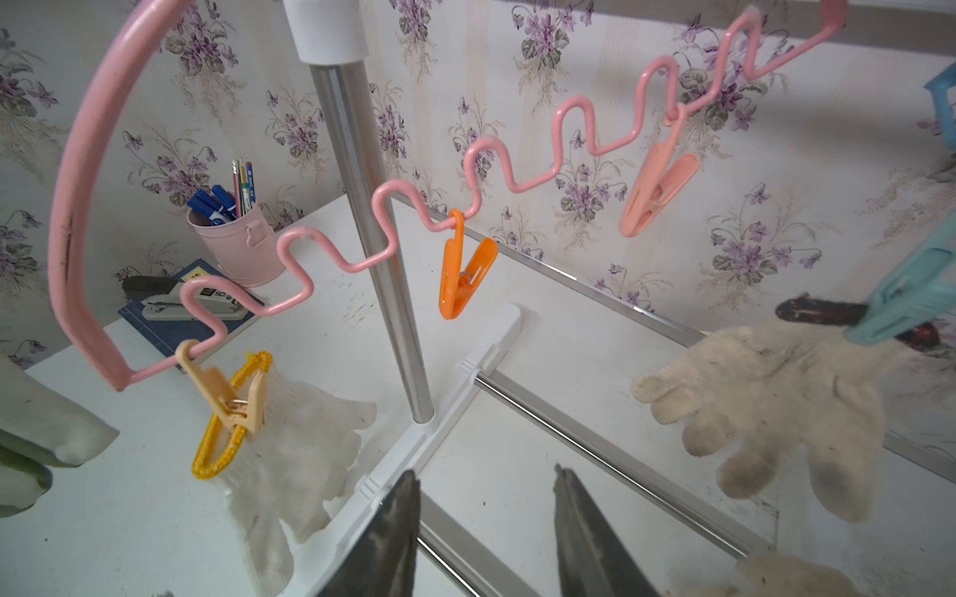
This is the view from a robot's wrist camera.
**If the arm jogs its gripper a bit to the left in the camera image, does that move it away from or toward the clip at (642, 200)?**
away from

**Which way, left or right, should the clip be pushed, as seen from the camera, to bring it to the middle of the picture?**
left

